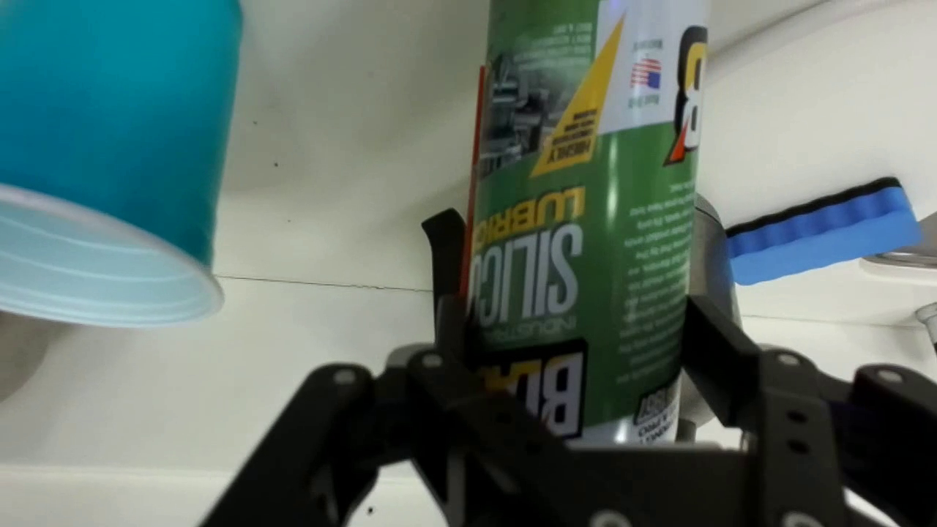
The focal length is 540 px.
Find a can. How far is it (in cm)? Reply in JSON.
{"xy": [585, 241], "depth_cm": 12.8}
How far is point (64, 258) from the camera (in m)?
0.185
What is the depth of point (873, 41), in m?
0.208
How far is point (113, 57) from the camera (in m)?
0.145
